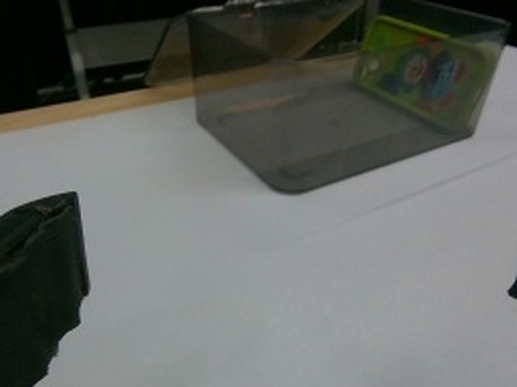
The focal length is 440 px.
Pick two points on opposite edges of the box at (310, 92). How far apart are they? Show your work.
Real span ≈ 25.6 cm
Edges: (196, 102), (492, 77)
Span in pixels = √((492 − 196)² + (102 − 77)²) = 297 px
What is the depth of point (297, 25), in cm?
44.8
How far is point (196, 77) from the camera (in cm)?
38.6
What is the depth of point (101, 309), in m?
0.232
